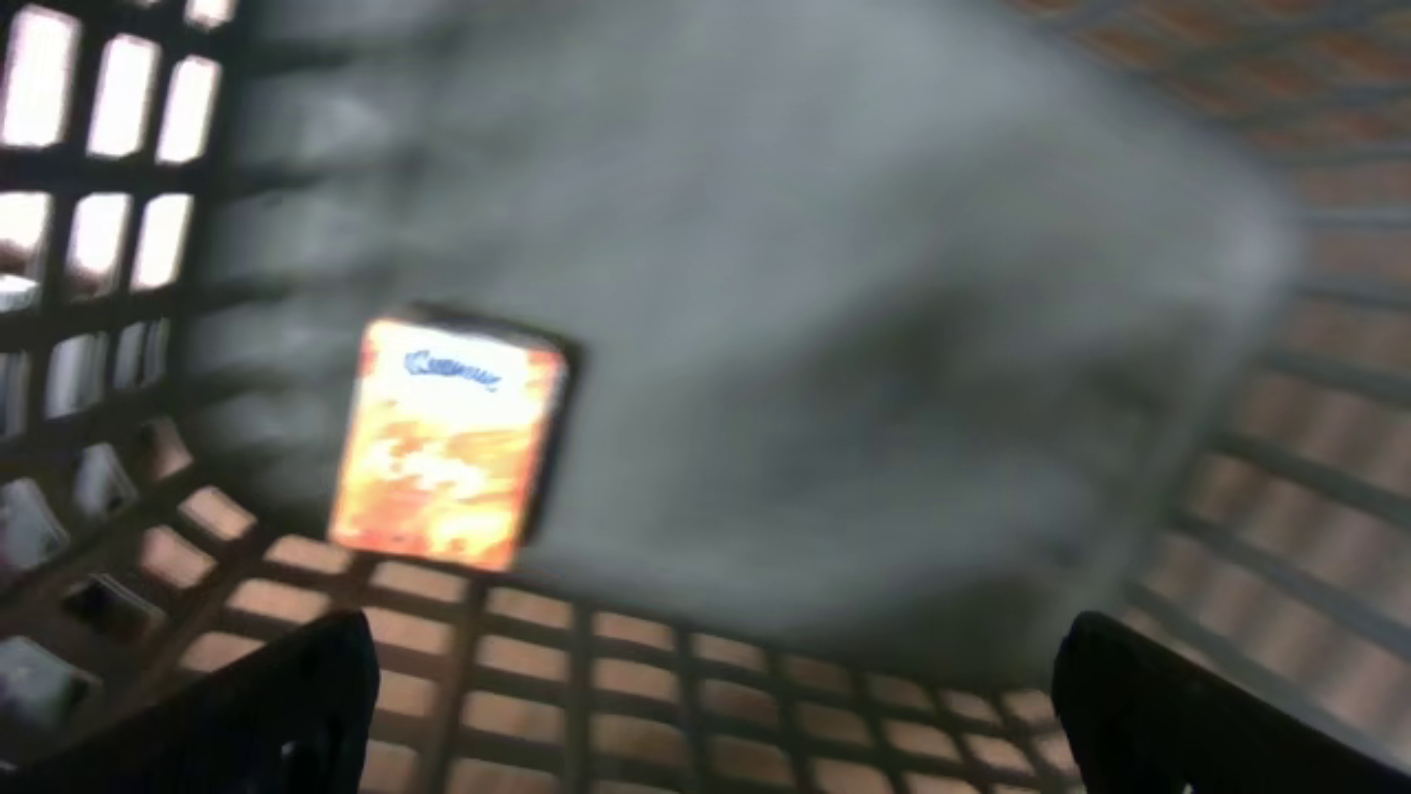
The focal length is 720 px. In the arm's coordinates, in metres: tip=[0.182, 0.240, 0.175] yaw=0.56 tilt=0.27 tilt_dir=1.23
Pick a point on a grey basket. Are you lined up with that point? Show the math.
Grey basket: at (569, 691)
Where the gripper would land: (611, 366)
Gap right in the picture ≈ -0.019 m
Gap up in the picture ≈ -0.084 m
Picture right, in the arm's axes = (cos(yaw), sin(yaw)) = (cos(0.56), sin(0.56)) = (0.847, 0.531)
Picture up, in the arm's axes = (-sin(yaw), cos(yaw)) = (-0.531, 0.847)
Move = gap right * picture right + gap up * picture up = -0.019 * (0.847, 0.531) + (-0.084) * (-0.531, 0.847) = (0.029, -0.081) m
Target = tip + move = (0.182, 0.240) + (0.029, -0.081) = (0.211, 0.159) m
Distance to move = sqrt(0.029^2 + (-0.081)^2) = 0.086 m
Lined up (within 0.02 m)? 0.086 >= 0.02, so no
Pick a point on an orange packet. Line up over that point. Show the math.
Orange packet: at (464, 378)
Where the gripper would land: (611, 366)
Gap right in the picture ≈ -0.045 m
Gap up in the picture ≈ 0.004 m
Picture right, in the arm's axes = (cos(yaw), sin(yaw)) = (cos(0.56), sin(0.56)) = (0.847, 0.531)
Picture up, in the arm's axes = (-sin(yaw), cos(yaw)) = (-0.531, 0.847)
Move = gap right * picture right + gap up * picture up = -0.045 * (0.847, 0.531) + 0.004 * (-0.531, 0.847) = (-0.040, -0.021) m
Target = tip + move = (0.182, 0.240) + (-0.040, -0.021) = (0.142, 0.219) m
Distance to move = sqrt((-0.040)^2 + (-0.021)^2) = 0.045 m
Lined up before the move (within 0.02 m)? 0.045 >= 0.02, so no
